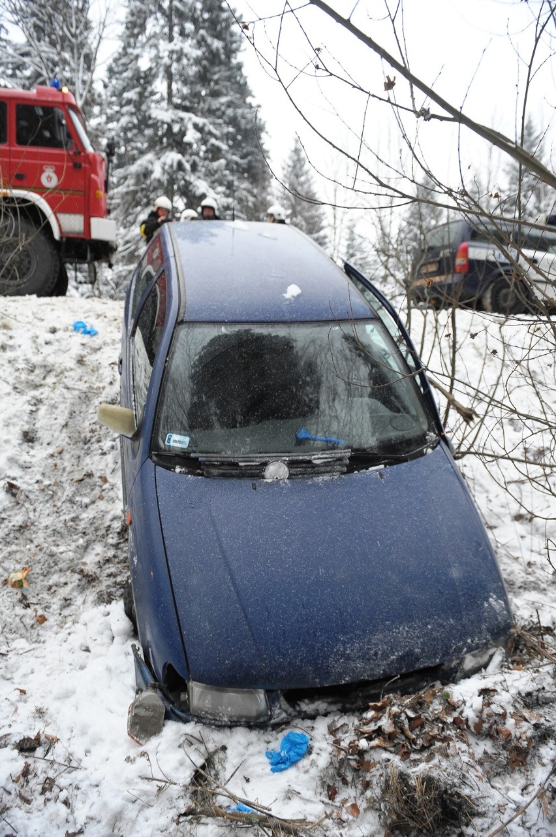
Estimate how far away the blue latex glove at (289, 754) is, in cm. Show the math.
Endpoints: (270, 770), (308, 737)
Actual span: about 20.0 cm
Span in the image = sqrt((308 - 270)^2 + (770 - 737)^2) = 50 px
Focal length: about 600 px
Depth = focal length * actual span / span in the image = 600 * 20.0 / 50 = 240.0 cm
